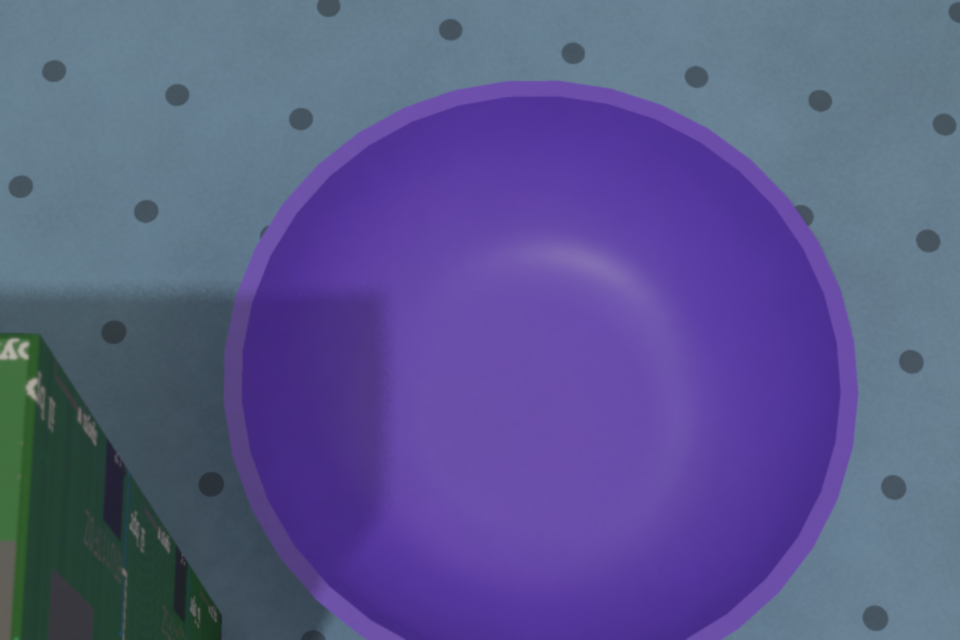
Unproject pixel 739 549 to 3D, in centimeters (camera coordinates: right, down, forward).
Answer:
(4.4, 3.9, 34.1)

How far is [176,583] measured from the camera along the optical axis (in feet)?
0.949

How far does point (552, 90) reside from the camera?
0.351 metres

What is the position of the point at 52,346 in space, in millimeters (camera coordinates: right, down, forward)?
(-79, 5, 367)

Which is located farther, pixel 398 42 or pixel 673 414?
pixel 398 42

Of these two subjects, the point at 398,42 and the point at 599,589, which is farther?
the point at 398,42

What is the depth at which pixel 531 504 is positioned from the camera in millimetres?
356

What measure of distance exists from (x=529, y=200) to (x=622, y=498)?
0.057 meters

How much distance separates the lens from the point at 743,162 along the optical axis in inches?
13.68

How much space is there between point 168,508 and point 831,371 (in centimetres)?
12.0

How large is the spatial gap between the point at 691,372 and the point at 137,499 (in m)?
0.139

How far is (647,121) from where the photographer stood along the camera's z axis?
351 millimetres

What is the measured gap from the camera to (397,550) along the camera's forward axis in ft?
1.142

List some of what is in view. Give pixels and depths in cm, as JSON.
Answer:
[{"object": "bowl", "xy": [540, 374], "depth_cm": 36.3}]

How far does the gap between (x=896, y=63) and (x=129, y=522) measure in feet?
0.668

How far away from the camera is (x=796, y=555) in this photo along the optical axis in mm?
327

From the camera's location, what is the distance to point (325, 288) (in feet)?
1.165
